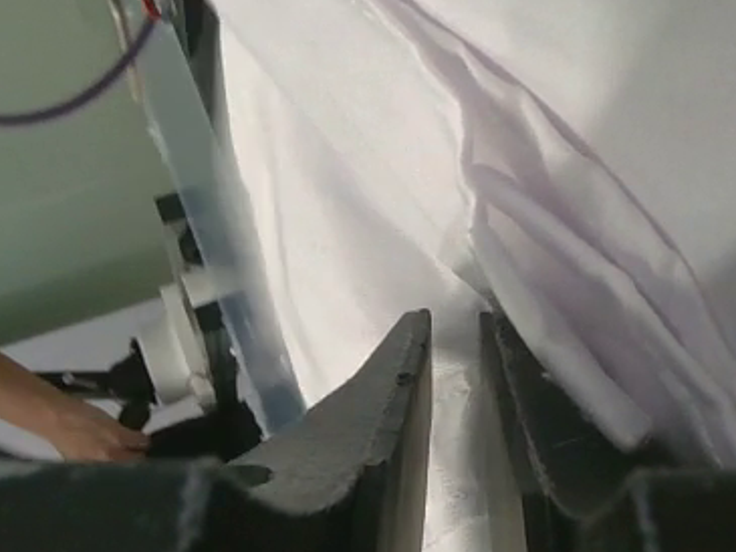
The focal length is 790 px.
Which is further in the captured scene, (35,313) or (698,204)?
(35,313)

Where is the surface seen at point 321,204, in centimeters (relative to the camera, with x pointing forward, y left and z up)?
(21.3, 1.2, 1.9)

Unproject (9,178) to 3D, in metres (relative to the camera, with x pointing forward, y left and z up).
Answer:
(1.736, 0.748, 0.207)

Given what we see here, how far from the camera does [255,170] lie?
0.254 m

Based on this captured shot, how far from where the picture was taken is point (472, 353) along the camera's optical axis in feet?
0.521

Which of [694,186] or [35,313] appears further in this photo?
[35,313]

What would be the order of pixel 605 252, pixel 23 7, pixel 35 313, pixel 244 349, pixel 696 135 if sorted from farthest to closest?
pixel 35 313 → pixel 23 7 → pixel 244 349 → pixel 605 252 → pixel 696 135

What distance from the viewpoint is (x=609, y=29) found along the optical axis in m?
0.116

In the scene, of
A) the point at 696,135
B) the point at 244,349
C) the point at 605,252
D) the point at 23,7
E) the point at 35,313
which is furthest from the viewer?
the point at 35,313

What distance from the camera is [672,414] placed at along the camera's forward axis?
11.9 cm

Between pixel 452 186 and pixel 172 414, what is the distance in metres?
1.054

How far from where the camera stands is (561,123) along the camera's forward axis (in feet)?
0.436

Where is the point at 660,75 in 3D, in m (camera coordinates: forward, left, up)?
(0.109, -0.042, 0.029)

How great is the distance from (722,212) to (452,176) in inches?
2.30

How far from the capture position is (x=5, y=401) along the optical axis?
84.3cm

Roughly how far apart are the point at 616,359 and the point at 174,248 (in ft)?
2.708

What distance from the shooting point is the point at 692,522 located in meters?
0.032

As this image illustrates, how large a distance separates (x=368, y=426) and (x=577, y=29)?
0.239 ft

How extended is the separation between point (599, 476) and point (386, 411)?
0.100 ft

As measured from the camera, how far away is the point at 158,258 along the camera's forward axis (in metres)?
2.024

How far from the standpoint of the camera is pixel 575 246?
0.129 m

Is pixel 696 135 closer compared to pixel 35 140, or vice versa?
pixel 696 135

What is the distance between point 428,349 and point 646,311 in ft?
0.124
